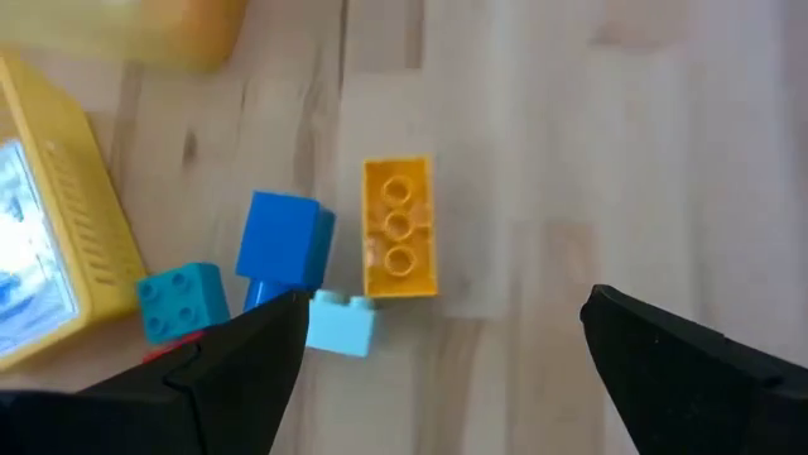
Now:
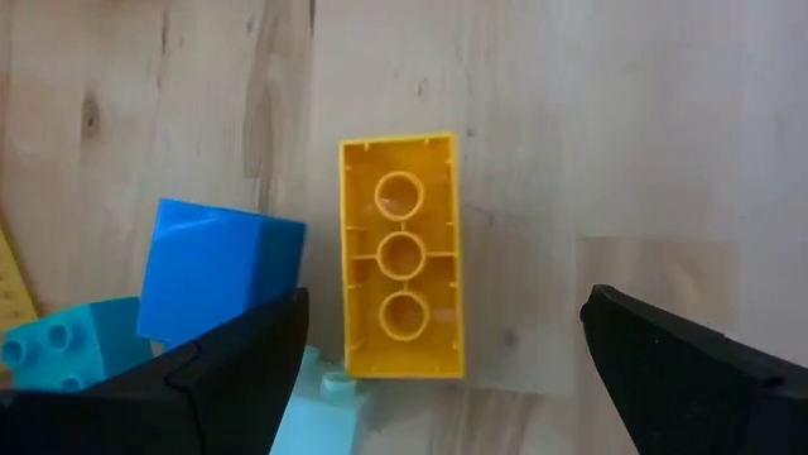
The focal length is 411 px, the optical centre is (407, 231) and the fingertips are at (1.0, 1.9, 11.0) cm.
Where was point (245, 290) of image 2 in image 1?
[306, 247]
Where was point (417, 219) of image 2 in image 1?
[407, 205]
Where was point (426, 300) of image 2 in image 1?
[412, 252]
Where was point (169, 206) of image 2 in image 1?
[260, 196]
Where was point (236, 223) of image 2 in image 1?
[302, 205]
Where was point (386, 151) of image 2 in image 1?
[389, 166]
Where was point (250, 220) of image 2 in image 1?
[310, 204]
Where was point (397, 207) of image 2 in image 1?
[395, 199]
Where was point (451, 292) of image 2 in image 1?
[428, 246]
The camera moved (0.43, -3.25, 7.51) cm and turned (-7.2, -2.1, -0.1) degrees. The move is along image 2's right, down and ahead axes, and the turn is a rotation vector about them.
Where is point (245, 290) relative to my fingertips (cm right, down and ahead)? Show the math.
Same point in image 1: (306, 247)
Lens distortion: small
With the camera's turn undone = (306, 247) rotated by (7.2, 2.1, 0.1) degrees = (322, 195)
Shift in y = 195 − 290 = -95 px
Pixels from centre = 195 − 231 = -36 px
Depth = (focal length × move down − pixels from centre × move ahead) / shift = (411 × (-3.25) − (-36) × 7.51) / (-95) = (-1335.75 − (-270.36)) / (-95) = -1065.39 / (-95) = 11.2 cm
Right of the camera = (x − centre x) × depth / focal length = (245 − 407) × 11.2 / 411 = -4.4 cm
Down from the camera = (y − centre y) × depth / focal length = (290 − 231) × 11.2 / 411 = 1.6 cm
Offset = (right, down, depth) − fingertips = (-4.4, 1.6, 11.2) − (1.0, 1.9, 11.0) = (-5.4, -0.3, 0.2) cm
Between the fingers? no
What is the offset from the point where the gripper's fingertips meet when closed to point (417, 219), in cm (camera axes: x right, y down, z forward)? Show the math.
Same point in image 1: (407, 205)
Lens distortion: small
With the camera's turn undone = (407, 205) rotated by (7.2, 2.1, 0.1) degrees = (422, 152)
Shift in y = 152 − 219 = -67 px
Pixels from centre = 152 − 231 = -79 px
Depth = (focal length × move down − pixels from centre × move ahead) / shift = (411 × (-3.25) − (-79) × 7.51) / (-67) = (-1335.75 − (-593.29)) / (-67) = -742.46 / (-67) = 11.1 cm
Right of the camera = (x − centre x) × depth / focal length = (417 − 407) × 11.1 / 411 = 0.3 cm
Down from the camera = (y − centre y) × depth / focal length = (219 − 231) × 11.1 / 411 = -0.3 cm
Offset = (right, down, depth) − fingertips = (0.3, -0.3, 11.1) − (1.0, 1.9, 11.0) = (-0.7, -2.2, 0.1) cm
Between the fingers? no
